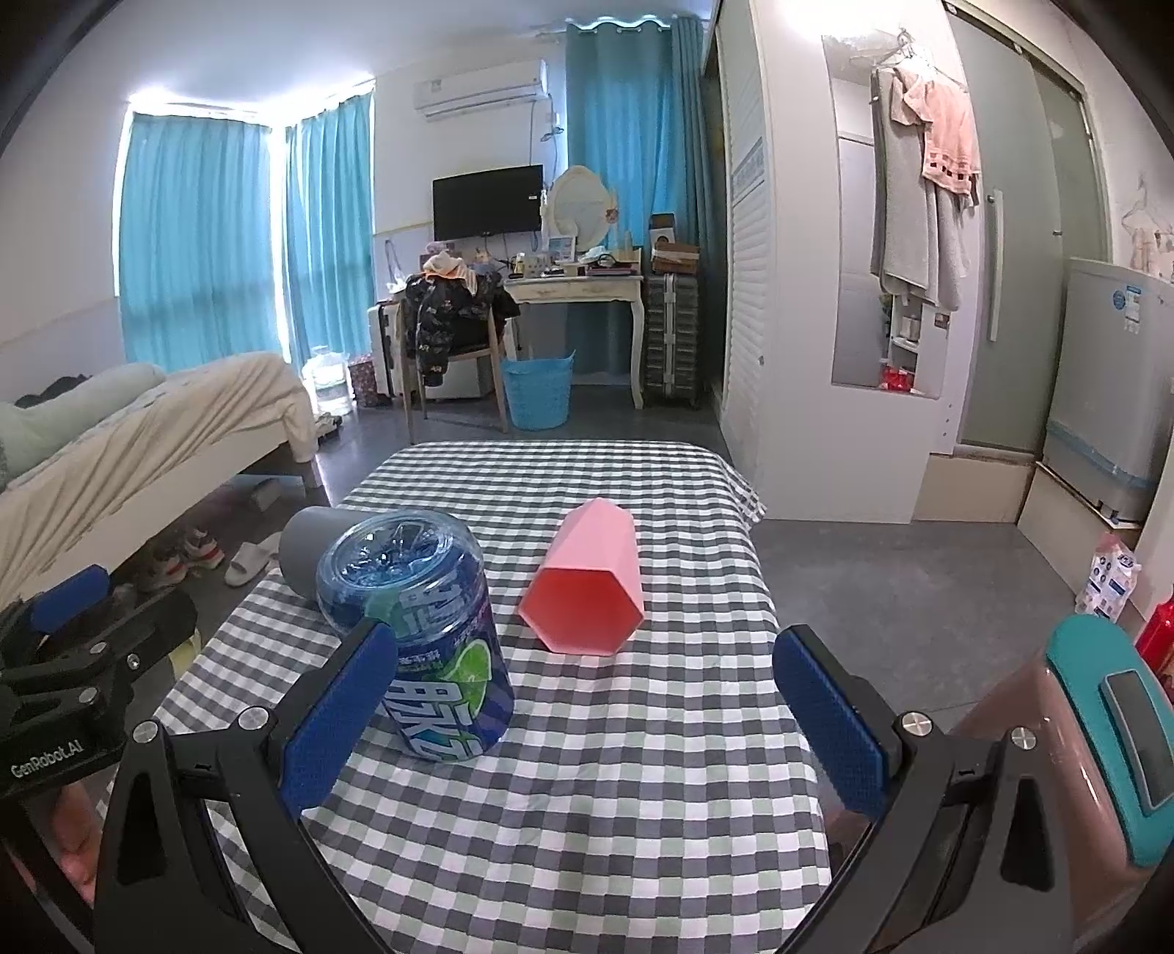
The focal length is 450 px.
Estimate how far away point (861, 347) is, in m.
1.051
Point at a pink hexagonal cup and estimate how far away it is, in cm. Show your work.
Position in the image: (585, 597)
Endpoints: (546, 557), (642, 608)
Span in the image = sqrt((642 - 546)^2 + (608 - 557)^2) = 109 px
Actual span ≈ 5.7 cm
Distance = focal length * actual span / span in the image = 450 * 5.7 / 109 = 23.5 cm
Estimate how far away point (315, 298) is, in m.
2.860
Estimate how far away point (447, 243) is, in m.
2.455
